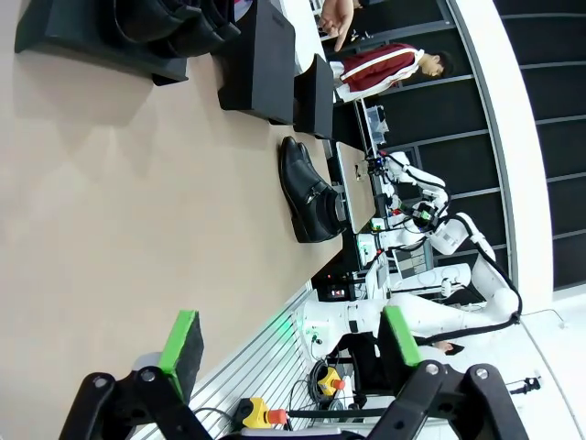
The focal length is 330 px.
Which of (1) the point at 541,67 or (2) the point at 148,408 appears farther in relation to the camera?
(1) the point at 541,67

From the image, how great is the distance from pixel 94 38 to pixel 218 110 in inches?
13.05

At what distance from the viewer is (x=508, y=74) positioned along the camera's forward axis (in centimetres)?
345.2

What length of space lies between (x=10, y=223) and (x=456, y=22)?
17.071ft

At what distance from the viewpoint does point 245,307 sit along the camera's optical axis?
55.0cm

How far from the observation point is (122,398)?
0.290 feet

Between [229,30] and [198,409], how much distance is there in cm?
62.5

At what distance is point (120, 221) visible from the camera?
1.107ft

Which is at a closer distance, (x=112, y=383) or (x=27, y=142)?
(x=112, y=383)

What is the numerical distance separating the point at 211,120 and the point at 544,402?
3.368 m

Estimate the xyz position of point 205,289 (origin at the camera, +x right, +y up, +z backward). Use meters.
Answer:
(-0.125, -0.092, -0.460)

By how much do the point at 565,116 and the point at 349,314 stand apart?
4.437 meters

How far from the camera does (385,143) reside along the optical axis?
15.062 ft

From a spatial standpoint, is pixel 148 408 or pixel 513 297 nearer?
pixel 148 408

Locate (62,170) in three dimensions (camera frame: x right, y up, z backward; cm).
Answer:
(-22.7, 5.3, -27.0)

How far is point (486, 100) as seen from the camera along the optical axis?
3.754 meters

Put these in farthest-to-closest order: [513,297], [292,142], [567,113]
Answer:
1. [567,113]
2. [513,297]
3. [292,142]

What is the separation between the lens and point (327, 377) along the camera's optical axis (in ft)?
3.592

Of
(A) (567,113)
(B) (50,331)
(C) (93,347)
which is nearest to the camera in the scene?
(B) (50,331)

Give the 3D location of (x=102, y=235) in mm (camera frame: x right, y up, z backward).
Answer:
(-200, -11, -310)

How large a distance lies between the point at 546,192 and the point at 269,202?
4.497 metres

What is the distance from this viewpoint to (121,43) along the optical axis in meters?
0.276

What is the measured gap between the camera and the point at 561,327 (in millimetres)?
3070
